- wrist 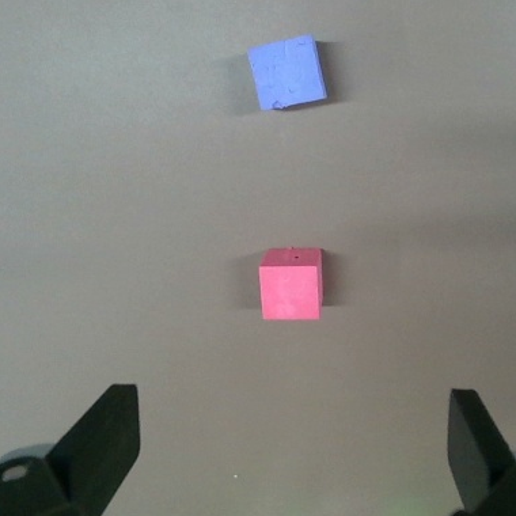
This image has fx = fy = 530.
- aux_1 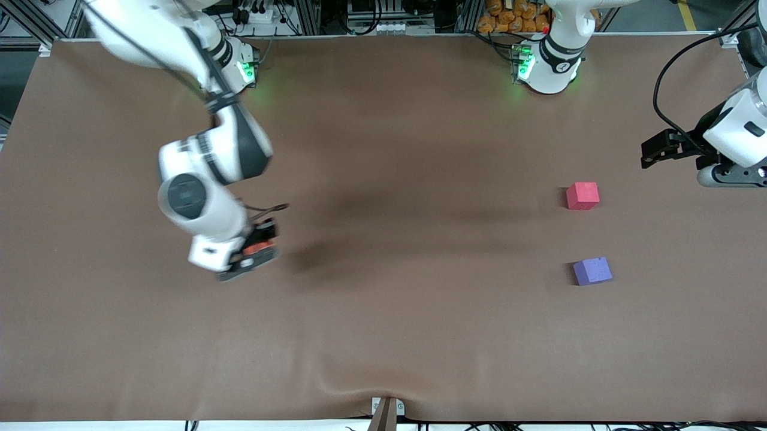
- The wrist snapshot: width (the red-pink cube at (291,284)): 66 mm
